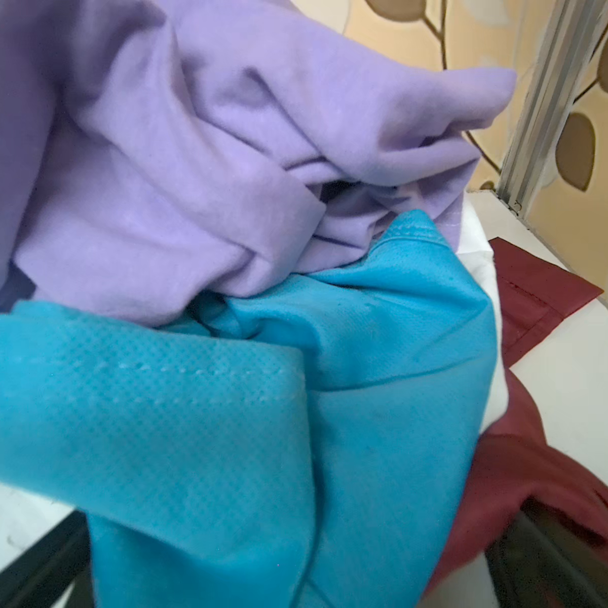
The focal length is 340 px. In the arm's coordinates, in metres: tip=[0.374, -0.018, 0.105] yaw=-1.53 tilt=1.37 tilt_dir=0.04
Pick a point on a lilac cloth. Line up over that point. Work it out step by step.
Lilac cloth: at (115, 146)
Spot straight below the gripper: (308, 592)
Offset right in the picture ≈ -0.060 m
Offset up in the picture ≈ 0.074 m
Picture right, in the arm's axes = (cos(yaw), sin(yaw)) = (cos(-1.53), sin(-1.53)) = (0.041, -0.999)
Picture up, in the arm's axes = (-sin(yaw), cos(yaw)) = (0.999, 0.041)
Move = offset right · picture right + offset up · picture up = -0.060 · (0.041, -0.999) + 0.074 · (0.999, 0.041) = (0.071, 0.063) m
Goal = tip + move = (0.374, -0.018) + (0.071, 0.063) = (0.445, 0.045) m
Length of the move = √(0.071² + 0.063²) = 0.095 m
Already lined up (within 0.02 m)? 0.095 ≥ 0.02, so no
